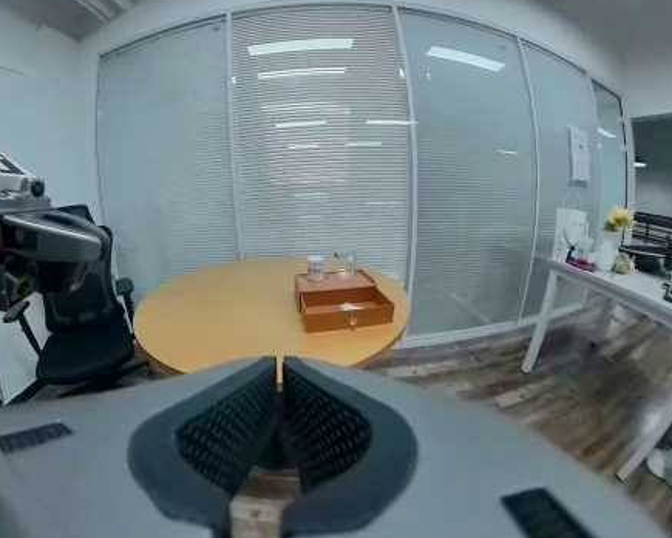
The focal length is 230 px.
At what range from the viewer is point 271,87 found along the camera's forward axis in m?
1.117

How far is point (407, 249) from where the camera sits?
1557mm

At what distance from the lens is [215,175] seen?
1226 millimetres

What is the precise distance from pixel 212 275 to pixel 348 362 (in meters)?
0.771

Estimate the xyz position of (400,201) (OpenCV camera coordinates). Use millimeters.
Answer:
(419, -416, 1453)

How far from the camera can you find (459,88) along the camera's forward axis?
127.0 centimetres

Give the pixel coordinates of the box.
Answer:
(345, 302)

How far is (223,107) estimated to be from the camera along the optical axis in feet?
3.625

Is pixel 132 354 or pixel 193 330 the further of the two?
pixel 132 354

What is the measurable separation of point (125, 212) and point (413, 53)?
2.256 metres

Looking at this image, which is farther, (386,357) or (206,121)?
(386,357)

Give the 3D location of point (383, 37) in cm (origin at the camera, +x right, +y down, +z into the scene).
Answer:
(39.2, -144.9, 111.1)

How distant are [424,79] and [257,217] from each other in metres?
1.407

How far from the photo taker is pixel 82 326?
84.9 cm

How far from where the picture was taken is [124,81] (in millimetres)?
890

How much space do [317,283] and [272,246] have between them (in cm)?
77.0

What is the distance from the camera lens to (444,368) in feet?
5.009
